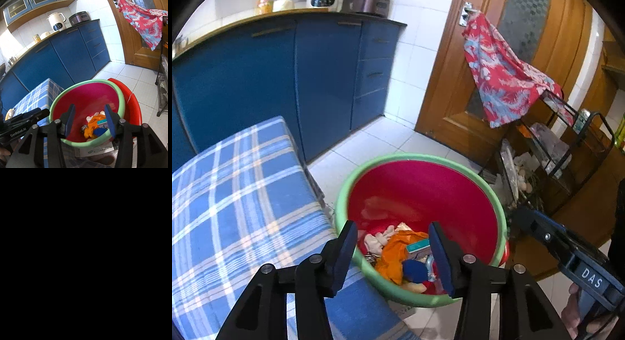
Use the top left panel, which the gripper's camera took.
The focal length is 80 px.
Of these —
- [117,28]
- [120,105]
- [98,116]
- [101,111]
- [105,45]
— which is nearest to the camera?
[120,105]

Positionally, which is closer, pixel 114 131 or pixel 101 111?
pixel 114 131

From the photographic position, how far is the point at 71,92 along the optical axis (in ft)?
1.09

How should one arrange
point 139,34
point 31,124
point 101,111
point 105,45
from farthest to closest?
point 105,45 > point 139,34 > point 101,111 > point 31,124

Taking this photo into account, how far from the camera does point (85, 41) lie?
0.91 m

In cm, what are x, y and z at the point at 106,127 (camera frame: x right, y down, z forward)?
(10.5, 20.7, 32.9)

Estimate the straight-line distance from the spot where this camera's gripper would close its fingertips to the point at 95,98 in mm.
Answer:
231

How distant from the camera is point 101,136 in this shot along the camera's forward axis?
5.53 inches

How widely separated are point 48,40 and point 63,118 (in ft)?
2.63

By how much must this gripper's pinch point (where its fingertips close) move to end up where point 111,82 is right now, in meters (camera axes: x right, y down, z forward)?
(0.076, -0.043, 0.116)

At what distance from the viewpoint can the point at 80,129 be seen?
0.37m

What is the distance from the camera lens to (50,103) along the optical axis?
30.5 cm

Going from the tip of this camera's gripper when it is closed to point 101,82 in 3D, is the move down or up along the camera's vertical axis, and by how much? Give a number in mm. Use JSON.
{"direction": "up", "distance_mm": 45}

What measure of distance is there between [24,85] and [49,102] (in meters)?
0.55

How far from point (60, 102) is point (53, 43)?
65.2 cm

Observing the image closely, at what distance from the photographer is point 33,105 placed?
0.32 metres

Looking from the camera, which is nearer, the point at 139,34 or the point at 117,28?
the point at 139,34

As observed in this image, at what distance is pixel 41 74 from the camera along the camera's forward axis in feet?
2.34

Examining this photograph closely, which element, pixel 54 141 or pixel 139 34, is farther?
pixel 139 34

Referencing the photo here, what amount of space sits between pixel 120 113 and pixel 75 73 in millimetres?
854

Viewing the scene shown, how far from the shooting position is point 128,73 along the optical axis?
97.5 cm

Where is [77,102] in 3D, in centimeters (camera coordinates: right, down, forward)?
(-3.1, 8.5, 36.0)

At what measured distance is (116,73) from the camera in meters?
1.07

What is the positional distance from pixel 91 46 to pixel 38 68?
2.346 ft

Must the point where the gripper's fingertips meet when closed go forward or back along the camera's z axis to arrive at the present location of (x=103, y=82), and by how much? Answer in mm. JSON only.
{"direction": "forward", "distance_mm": 150}

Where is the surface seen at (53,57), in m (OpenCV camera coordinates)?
(-0.314, -0.270, 0.741)

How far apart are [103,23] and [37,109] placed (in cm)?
124.6
